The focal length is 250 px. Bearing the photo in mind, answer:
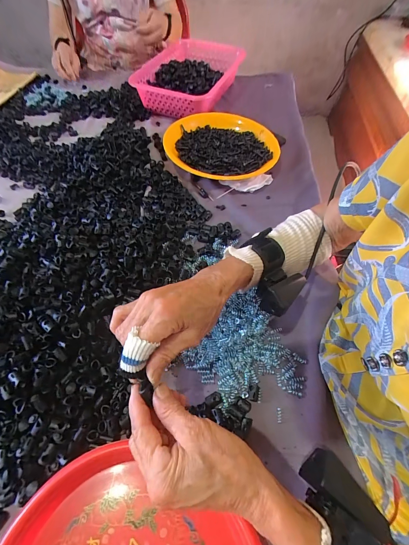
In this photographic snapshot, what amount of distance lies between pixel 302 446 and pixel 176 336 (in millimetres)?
216

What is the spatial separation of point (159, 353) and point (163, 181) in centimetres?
38.8

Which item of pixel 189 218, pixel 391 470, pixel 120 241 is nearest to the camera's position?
pixel 391 470

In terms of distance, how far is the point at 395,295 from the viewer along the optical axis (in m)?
0.246

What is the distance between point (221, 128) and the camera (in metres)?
0.607

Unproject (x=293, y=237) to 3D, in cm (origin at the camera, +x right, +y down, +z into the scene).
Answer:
(11.6, -4.5, 32.8)

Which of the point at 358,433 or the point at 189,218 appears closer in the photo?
the point at 358,433

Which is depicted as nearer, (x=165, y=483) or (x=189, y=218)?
(x=165, y=483)

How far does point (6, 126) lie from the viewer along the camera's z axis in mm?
602

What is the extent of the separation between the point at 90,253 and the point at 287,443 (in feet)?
1.225

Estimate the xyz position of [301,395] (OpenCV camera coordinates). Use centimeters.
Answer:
(12.4, 15.8, 32.5)

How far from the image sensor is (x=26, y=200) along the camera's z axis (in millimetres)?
499

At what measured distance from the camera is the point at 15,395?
0.937 ft

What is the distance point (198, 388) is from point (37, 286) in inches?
10.33

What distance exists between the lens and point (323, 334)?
350mm

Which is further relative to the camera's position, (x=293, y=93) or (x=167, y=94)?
(x=293, y=93)

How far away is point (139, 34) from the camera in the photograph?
0.676m

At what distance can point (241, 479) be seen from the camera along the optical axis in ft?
0.587

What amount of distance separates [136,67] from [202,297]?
41.52 inches

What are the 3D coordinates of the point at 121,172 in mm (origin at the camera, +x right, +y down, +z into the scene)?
(-168, -202, 510)

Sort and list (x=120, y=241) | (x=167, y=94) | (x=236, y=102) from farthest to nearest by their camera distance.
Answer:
1. (x=236, y=102)
2. (x=167, y=94)
3. (x=120, y=241)

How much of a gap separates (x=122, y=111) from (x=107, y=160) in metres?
0.244

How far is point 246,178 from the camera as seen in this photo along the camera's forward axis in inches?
19.69
